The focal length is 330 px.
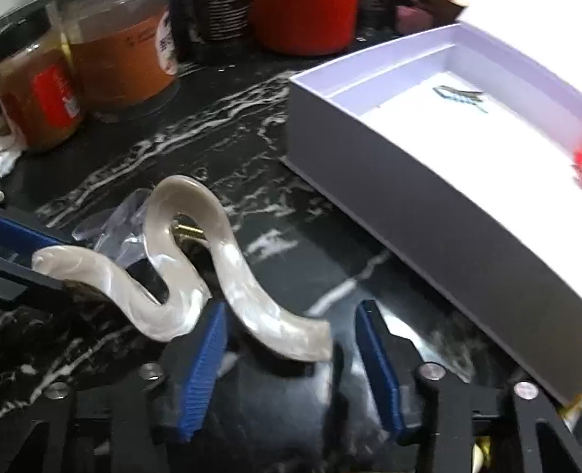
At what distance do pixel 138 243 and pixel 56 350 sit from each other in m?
0.072

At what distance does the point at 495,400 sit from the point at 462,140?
19.8cm

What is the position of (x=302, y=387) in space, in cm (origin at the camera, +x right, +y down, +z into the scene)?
(0.5, 6.3, 12.8)

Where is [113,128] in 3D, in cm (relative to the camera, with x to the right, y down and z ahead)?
(-13.7, -8.1, 21.8)

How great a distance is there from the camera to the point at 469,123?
226 millimetres

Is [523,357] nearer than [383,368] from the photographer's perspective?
No

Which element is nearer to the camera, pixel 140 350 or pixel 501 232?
pixel 501 232

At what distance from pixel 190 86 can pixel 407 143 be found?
0.180m

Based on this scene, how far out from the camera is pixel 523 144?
218mm

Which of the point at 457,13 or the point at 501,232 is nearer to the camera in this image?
the point at 501,232

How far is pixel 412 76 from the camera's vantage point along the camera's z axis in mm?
236

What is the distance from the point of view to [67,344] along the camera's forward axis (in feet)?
0.427

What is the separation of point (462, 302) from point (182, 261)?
128 mm

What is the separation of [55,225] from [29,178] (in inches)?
2.63

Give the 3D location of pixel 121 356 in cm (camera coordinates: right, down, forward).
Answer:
(-7.7, 5.6, 13.0)

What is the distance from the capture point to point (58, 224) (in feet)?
0.553

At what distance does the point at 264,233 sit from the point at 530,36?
295mm

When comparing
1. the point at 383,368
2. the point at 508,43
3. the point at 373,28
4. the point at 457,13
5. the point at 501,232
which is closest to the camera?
the point at 383,368

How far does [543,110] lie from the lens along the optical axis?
0.714 feet

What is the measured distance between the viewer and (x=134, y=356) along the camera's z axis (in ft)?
0.430

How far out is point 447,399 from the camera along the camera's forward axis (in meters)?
0.065

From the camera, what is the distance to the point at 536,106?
22.1 centimetres

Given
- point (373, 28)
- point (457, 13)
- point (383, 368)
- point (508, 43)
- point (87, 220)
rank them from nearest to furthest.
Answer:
1. point (383, 368)
2. point (87, 220)
3. point (508, 43)
4. point (457, 13)
5. point (373, 28)
